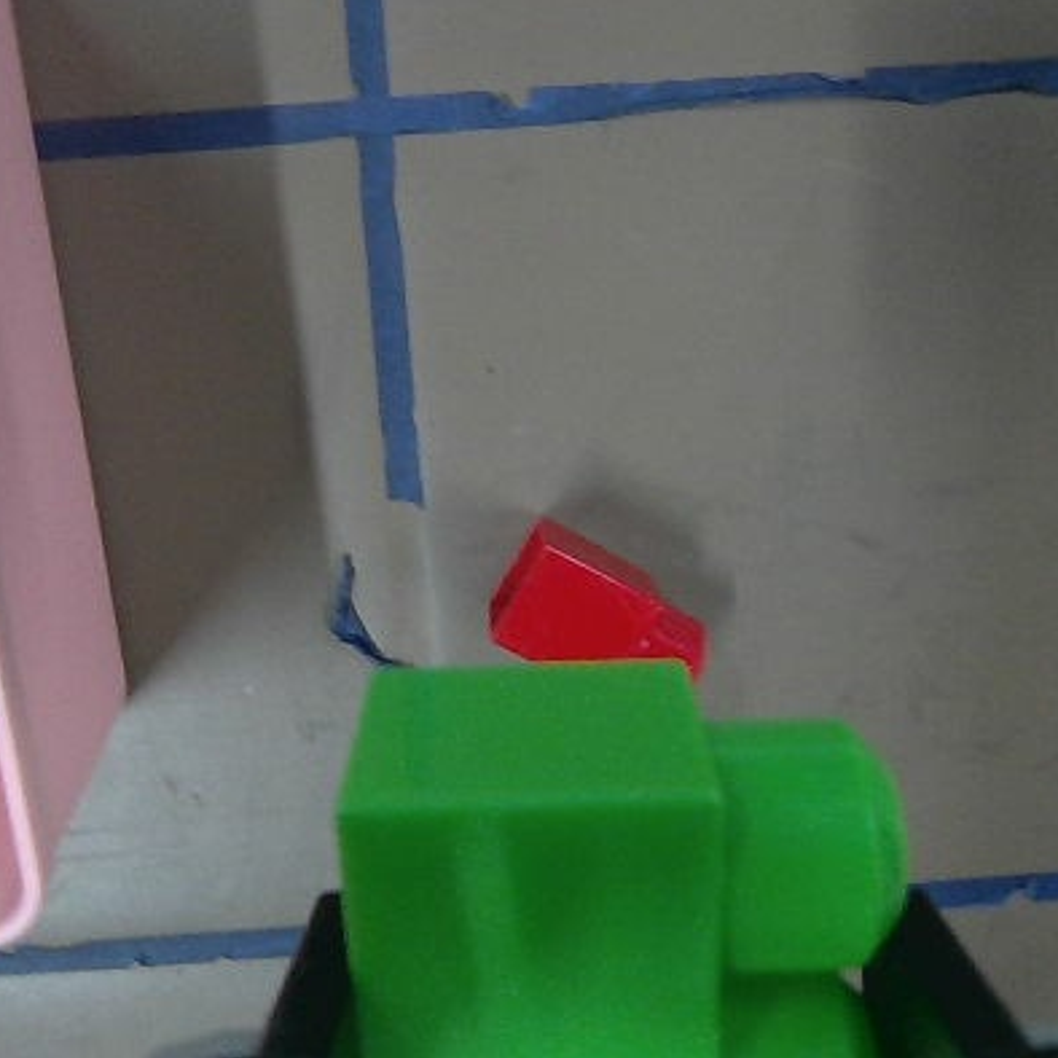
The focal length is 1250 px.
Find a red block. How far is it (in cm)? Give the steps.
Pixel: (570, 602)
Edge pixels: (508, 574), (700, 670)
Apparent span = √((700 - 508)² + (670 - 574)²) = 215 px
True span ≈ 5.9 cm
Distance from the camera = focal length × true span / apparent span = 1250 × 5.9 / 215 = 34.3 cm
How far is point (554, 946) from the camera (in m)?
0.125
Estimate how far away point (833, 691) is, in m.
0.372
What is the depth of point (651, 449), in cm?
35.4
